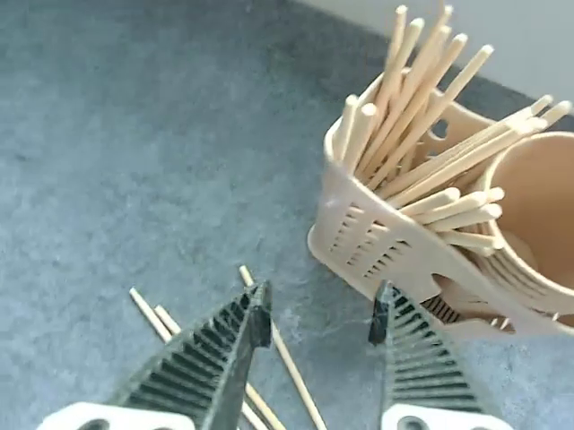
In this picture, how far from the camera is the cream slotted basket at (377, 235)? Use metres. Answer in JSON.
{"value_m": 0.223}

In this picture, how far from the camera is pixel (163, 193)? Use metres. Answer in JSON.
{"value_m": 0.353}

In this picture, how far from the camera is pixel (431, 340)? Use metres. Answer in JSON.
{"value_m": 0.097}

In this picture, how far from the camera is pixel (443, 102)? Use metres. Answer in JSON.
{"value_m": 0.199}

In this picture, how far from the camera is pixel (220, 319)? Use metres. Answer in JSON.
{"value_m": 0.104}

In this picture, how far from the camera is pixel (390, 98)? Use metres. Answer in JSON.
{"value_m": 0.215}

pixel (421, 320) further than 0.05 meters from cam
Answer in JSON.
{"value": true}

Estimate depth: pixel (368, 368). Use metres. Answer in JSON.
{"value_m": 0.309}

